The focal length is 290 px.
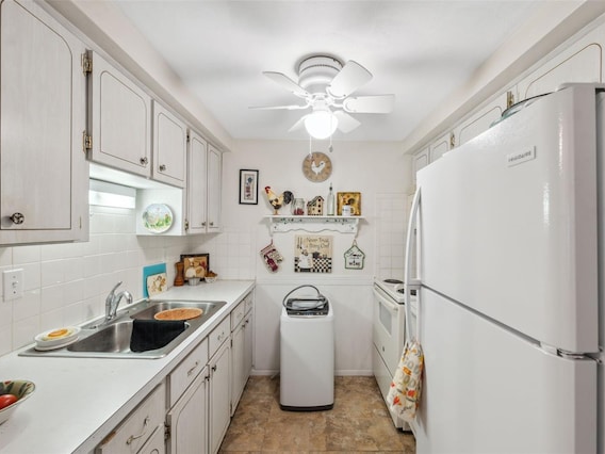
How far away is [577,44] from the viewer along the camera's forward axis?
1.05m

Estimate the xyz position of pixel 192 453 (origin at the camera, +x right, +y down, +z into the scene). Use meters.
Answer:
(-0.52, 1.08, 1.42)

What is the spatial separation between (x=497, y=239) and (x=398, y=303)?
1497 mm

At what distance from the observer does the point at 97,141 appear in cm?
123

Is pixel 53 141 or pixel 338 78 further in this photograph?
pixel 338 78

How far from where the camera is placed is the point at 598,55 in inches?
38.1

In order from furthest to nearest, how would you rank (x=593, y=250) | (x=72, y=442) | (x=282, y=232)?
1. (x=282, y=232)
2. (x=72, y=442)
3. (x=593, y=250)

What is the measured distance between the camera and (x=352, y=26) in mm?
1288

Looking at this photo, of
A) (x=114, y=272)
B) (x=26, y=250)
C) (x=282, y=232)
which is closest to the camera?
(x=26, y=250)

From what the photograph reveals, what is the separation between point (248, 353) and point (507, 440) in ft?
7.79

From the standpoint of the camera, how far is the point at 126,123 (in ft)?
4.71

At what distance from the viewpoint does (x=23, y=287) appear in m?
1.28

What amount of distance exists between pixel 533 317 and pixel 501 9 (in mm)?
1251

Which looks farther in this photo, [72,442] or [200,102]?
[200,102]

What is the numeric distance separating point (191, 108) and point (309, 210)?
139cm

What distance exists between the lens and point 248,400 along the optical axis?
97.5 inches

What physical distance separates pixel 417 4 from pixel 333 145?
1841 millimetres

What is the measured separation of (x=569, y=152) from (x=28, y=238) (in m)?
1.45

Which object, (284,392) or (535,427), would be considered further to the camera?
(284,392)

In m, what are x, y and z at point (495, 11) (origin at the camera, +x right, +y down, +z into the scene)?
(0.80, -0.88, 1.16)

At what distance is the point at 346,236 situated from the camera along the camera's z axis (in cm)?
294

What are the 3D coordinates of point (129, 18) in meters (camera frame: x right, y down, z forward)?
(-0.75, -0.91, 1.31)

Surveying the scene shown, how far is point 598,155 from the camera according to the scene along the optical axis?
0.53 meters
